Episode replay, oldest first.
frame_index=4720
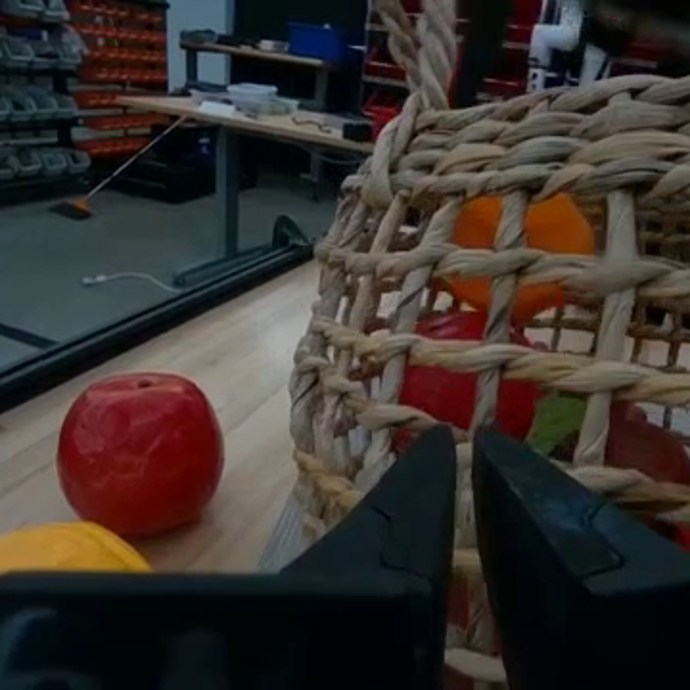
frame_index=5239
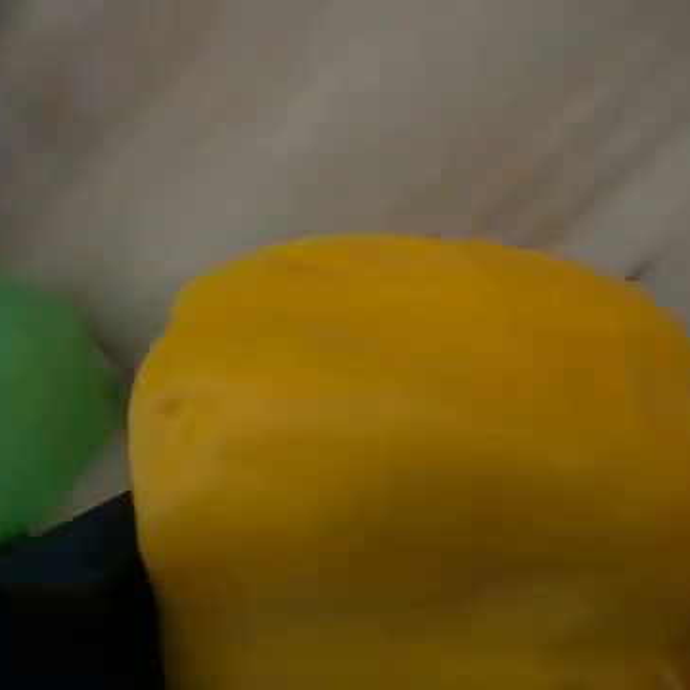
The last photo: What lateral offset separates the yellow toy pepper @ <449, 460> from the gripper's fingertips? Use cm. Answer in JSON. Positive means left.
{"left_cm": 0.6}
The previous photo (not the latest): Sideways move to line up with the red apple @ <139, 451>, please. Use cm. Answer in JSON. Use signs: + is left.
{"left_cm": 14.6}
